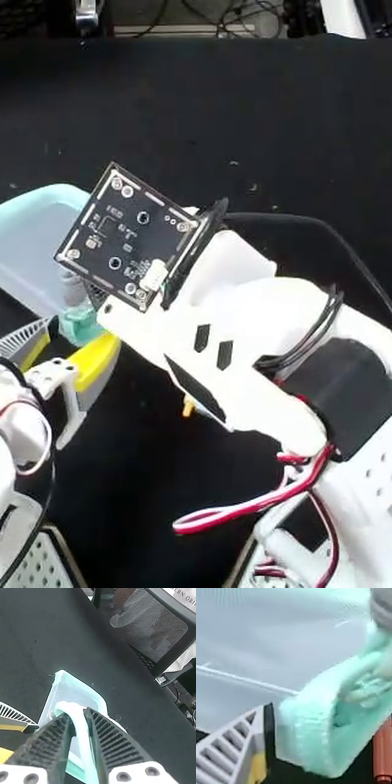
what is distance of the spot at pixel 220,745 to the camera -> 0.114 m
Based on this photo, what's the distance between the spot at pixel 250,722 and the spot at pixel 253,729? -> 0.007 m
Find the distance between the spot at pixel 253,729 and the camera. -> 0.120 m
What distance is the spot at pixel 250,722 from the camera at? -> 0.127 m
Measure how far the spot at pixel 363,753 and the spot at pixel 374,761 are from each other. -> 0.008 m
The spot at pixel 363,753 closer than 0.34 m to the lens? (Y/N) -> Y
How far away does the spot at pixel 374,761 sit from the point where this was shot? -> 0.267 m
